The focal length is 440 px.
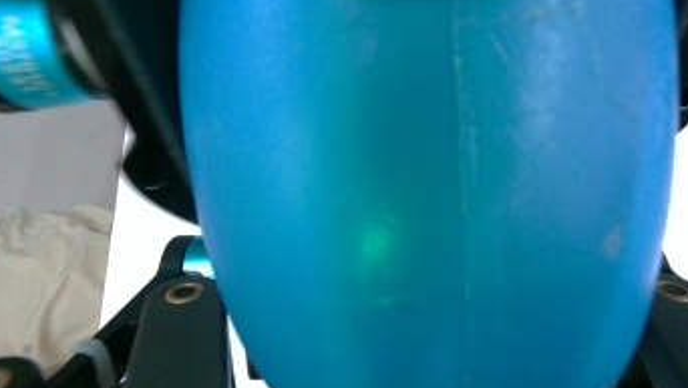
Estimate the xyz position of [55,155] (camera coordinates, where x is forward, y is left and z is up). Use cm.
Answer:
(103.2, 67.7, 9.0)

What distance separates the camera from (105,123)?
3.473 ft

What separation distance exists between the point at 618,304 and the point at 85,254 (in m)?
0.442

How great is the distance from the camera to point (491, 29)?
0.130 ft

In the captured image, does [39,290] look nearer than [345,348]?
No

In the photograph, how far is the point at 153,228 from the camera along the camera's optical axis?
28.4cm

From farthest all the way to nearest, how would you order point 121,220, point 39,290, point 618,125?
point 39,290 → point 121,220 → point 618,125

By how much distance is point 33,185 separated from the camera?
1007 mm

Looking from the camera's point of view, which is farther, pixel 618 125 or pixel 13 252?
pixel 13 252

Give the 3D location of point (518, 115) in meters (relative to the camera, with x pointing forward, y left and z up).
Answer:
(0.042, -0.017, 0.008)

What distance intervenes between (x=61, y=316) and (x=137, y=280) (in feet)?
0.603

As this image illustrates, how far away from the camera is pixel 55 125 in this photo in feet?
3.486

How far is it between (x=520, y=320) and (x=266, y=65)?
3.8cm

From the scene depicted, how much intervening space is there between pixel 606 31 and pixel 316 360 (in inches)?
1.83

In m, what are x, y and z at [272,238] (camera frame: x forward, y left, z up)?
(0.048, 0.008, -0.005)

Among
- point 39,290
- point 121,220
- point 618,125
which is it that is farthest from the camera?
point 39,290

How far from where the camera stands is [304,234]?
46 millimetres

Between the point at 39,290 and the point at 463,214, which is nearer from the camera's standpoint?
the point at 463,214

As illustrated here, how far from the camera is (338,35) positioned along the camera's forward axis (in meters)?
0.040

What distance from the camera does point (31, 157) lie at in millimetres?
1033

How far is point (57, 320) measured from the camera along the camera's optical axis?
0.396 meters

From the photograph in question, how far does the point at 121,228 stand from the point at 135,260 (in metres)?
0.025
